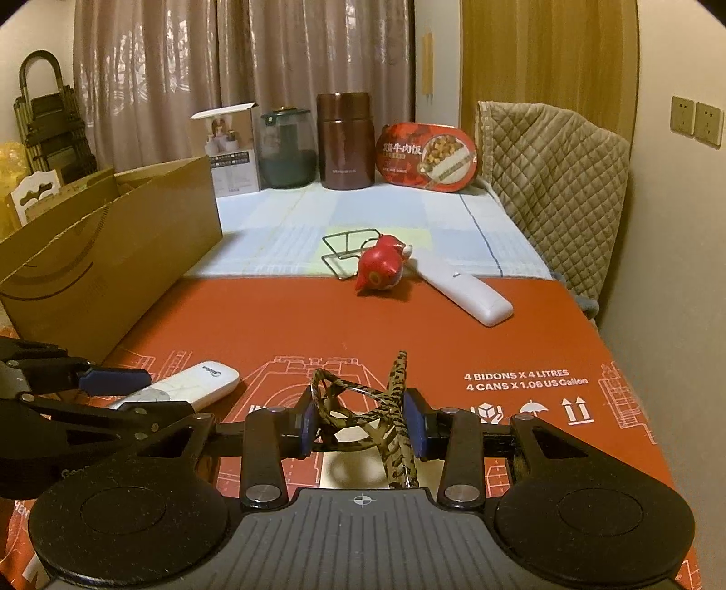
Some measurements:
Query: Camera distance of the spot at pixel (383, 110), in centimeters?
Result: The spot at pixel (383, 110) sits about 135.9 cm away.
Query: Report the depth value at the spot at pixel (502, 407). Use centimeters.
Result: The depth is 22.0 cm.
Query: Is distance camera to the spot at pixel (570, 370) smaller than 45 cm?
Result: yes
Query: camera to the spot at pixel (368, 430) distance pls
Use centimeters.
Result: Approximately 12.6 cm.
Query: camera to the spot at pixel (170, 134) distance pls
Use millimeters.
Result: Approximately 1360 mm.
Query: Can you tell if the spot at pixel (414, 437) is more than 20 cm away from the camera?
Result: no
